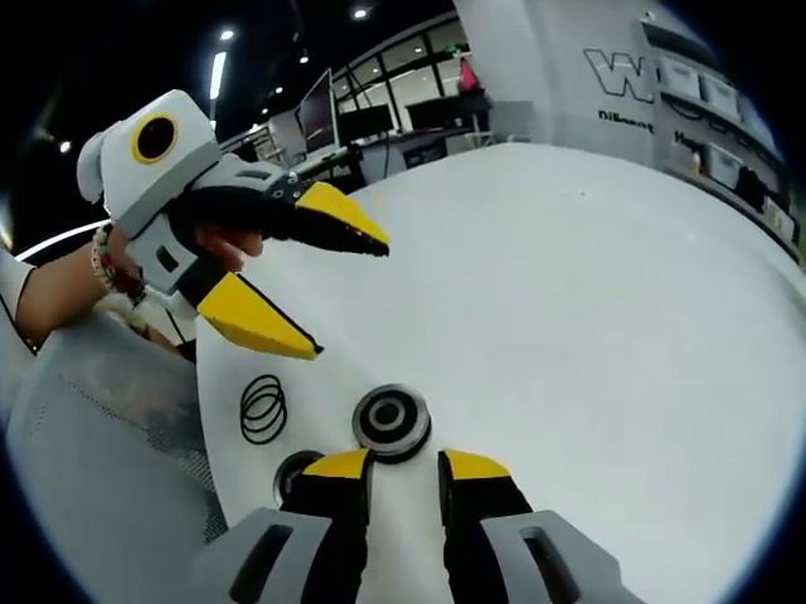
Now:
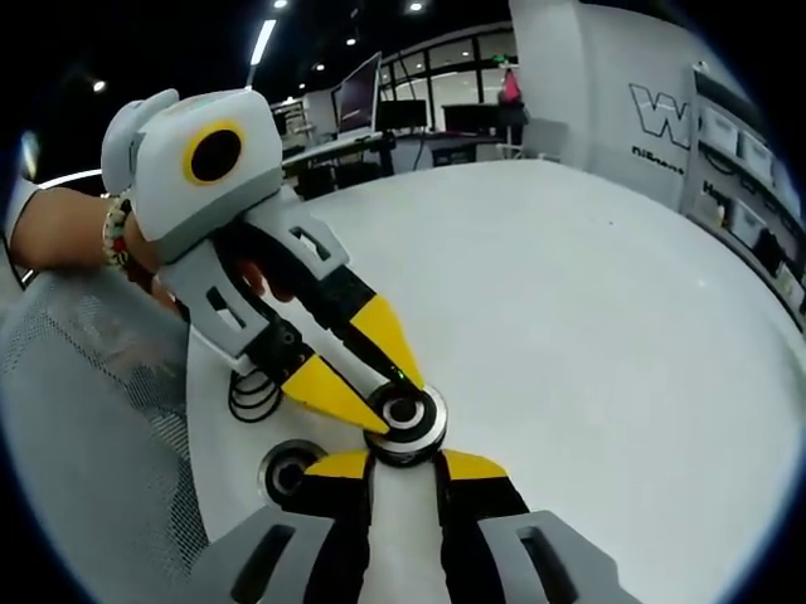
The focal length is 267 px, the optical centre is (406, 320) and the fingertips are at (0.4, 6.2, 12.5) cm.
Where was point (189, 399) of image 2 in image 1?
[205, 431]
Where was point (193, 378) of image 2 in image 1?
[206, 411]
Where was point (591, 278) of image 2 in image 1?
[567, 253]
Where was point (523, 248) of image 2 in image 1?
[495, 236]
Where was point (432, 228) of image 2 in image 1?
[405, 232]
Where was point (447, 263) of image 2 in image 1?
[422, 264]
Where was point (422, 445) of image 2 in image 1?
[406, 443]
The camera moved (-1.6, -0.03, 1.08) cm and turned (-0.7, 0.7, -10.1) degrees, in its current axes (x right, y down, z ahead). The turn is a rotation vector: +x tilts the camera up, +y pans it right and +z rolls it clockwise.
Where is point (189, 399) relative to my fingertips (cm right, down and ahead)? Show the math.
In image 1: (205, 431)
Lens distortion: too large to triangulate
Depth by eye ≈ 15.1 cm
Right of the camera ≈ -17.0 cm
Down from the camera ≈ 6.2 cm
From the fingertips = (right, down, depth) - fingertips = (-17.0, 6.2, 15.1) - (0.4, 6.2, 12.5) = (-17.4, 0.0, 2.6) cm
If I closed now, would that point be between the fingertips? no
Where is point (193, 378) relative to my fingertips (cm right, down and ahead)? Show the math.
In image 1: (206, 411)
Lens distortion: too large to triangulate
Depth by eye ≈ 16.7 cm
Right of the camera ≈ -17.9 cm
Down from the camera ≈ 4.8 cm
From the fingertips = (right, down, depth) - fingertips = (-17.9, 4.8, 16.7) - (0.4, 6.2, 12.5) = (-18.3, -1.4, 4.2) cm
If I closed now, would that point be between the fingertips? no
